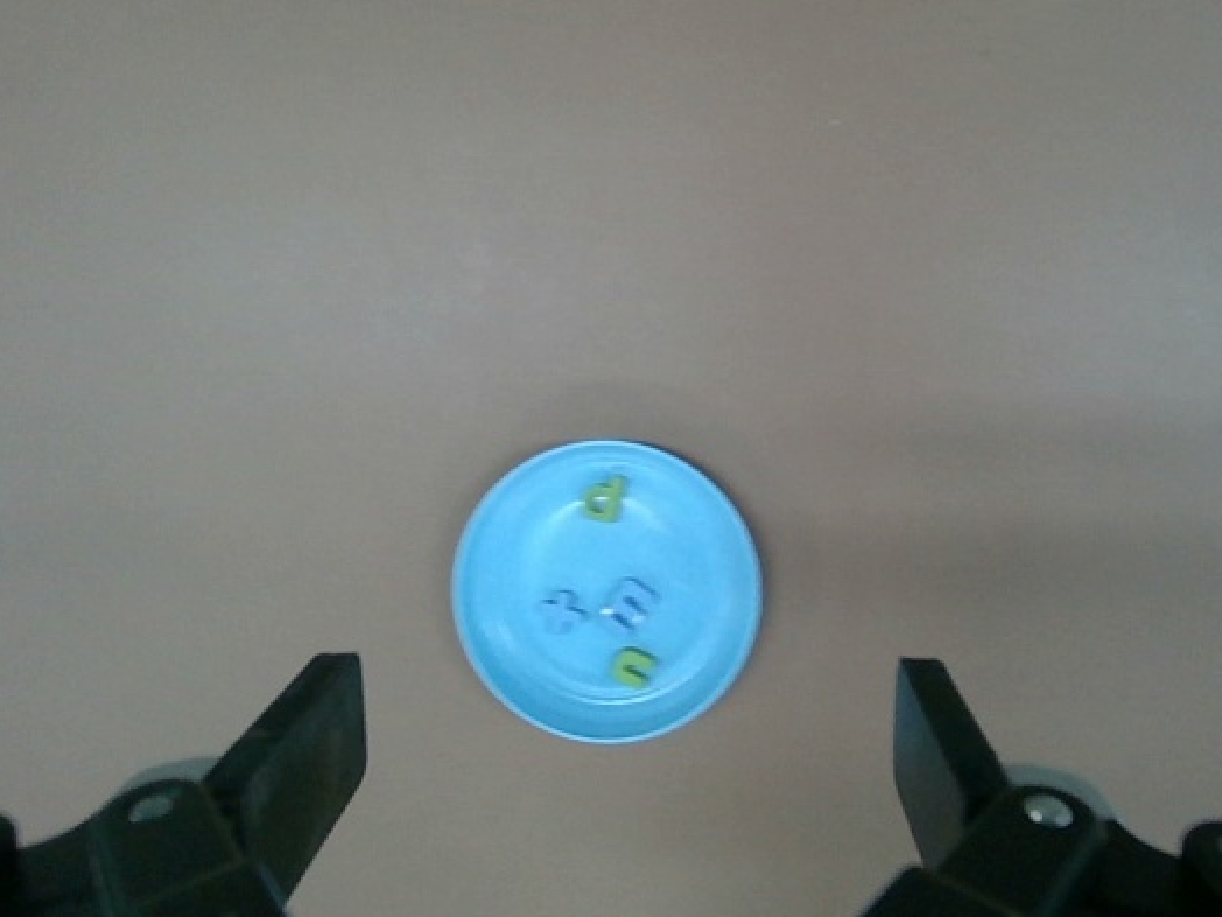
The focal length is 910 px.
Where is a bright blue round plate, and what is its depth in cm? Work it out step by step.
Pixel: (609, 572)
Edges: (453, 591), (761, 591)
Size in the image = 761 - 453 = 308 px
Real size: about 20.2 cm
Depth = focal length * real size / size in the image = 910 * 20.2 / 308 = 59.7 cm
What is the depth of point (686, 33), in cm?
61.3
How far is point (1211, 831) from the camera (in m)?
0.100
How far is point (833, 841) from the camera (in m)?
0.612
